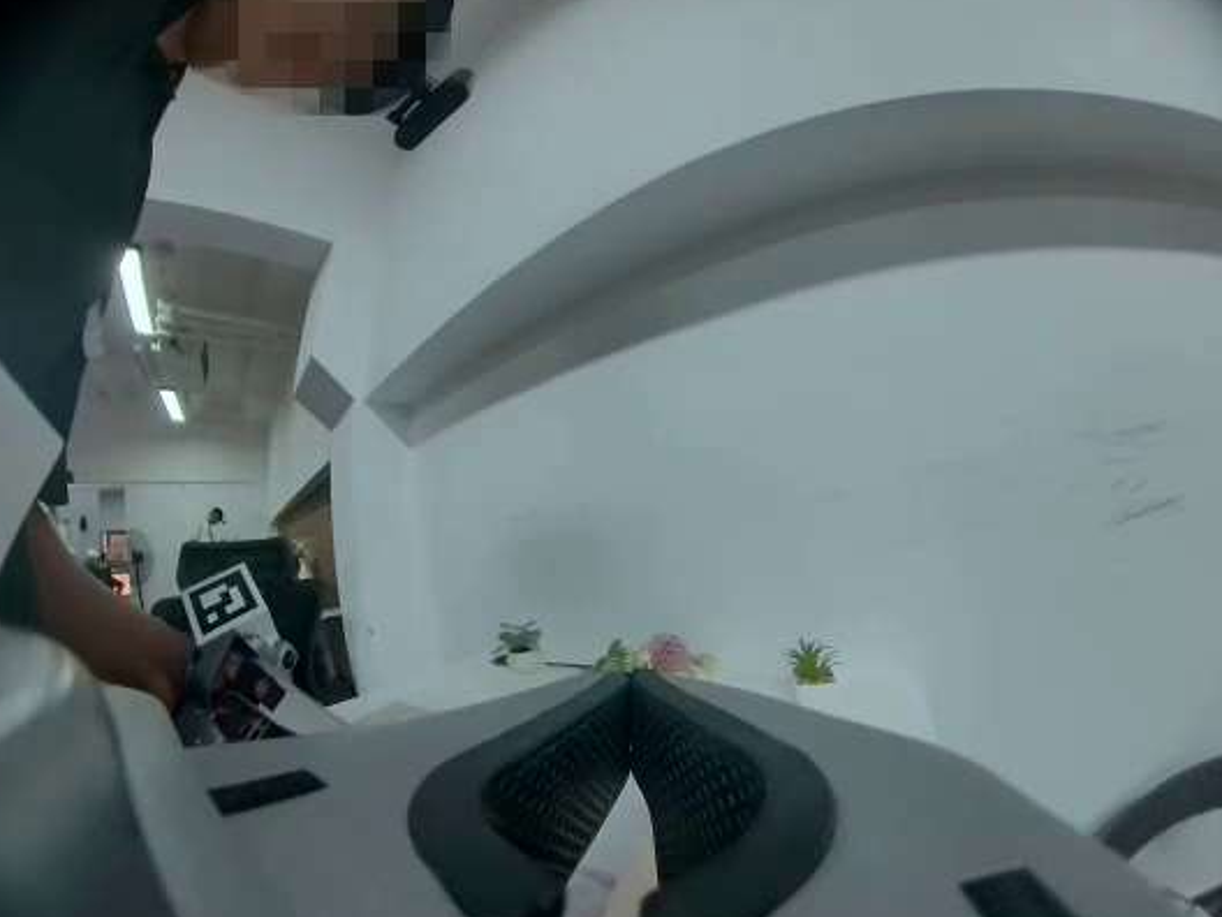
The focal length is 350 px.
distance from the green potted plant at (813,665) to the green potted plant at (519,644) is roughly 48.6 cm
